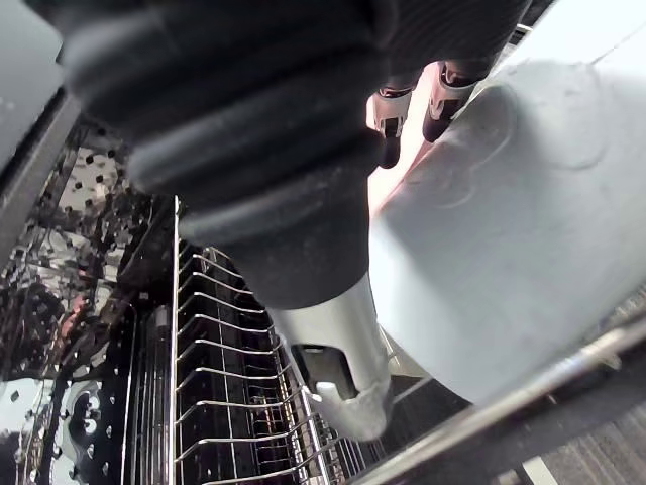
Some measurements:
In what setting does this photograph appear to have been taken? At an open dishwasher
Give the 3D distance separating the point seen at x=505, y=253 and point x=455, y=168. 3.5 cm
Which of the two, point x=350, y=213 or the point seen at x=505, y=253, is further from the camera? the point seen at x=505, y=253
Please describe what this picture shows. A black and silver robotic gripper is positioned over a metal wire rack, with a large smooth pale object beside it and a shiny, droplet-speckled surface on the left.
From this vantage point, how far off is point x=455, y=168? 11.1 cm
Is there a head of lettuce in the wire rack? No, there is no lettuce in the wire rack.
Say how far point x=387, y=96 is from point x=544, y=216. 9.2 cm
